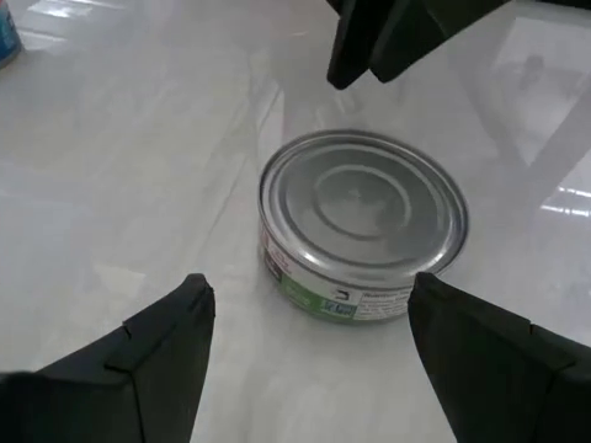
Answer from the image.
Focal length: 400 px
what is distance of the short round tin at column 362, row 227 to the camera 15.6 centimeters
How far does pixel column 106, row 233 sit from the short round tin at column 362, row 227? 11.7 centimeters
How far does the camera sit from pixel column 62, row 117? 23.1 centimeters
